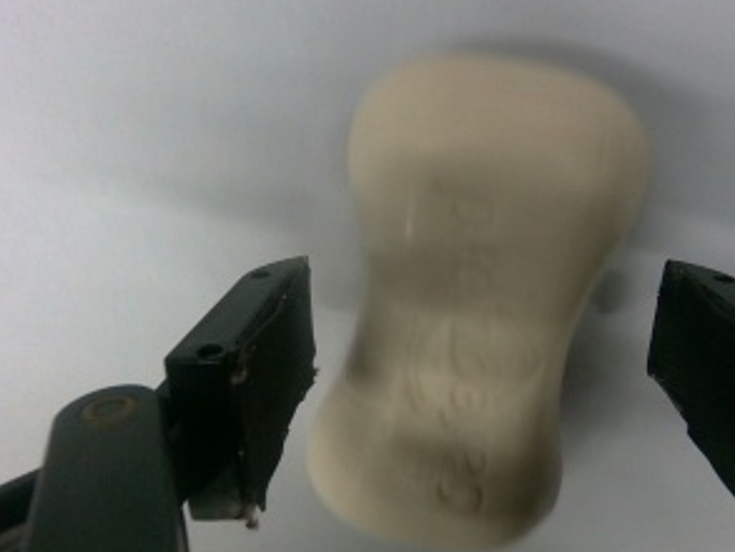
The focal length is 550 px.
Operator: Of the point at [136, 249] and the soap near [480, 309], which lies nearer to the camera?
Robot: That's the soap near [480, 309].
Operator: Say the depth of the point at [119, 407].
Robot: It's 3 inches away.
Operator: Which is closer to where the photo was taken from, the point at [608, 365] or the point at [277, 400]?
Robot: Should be the point at [277, 400].
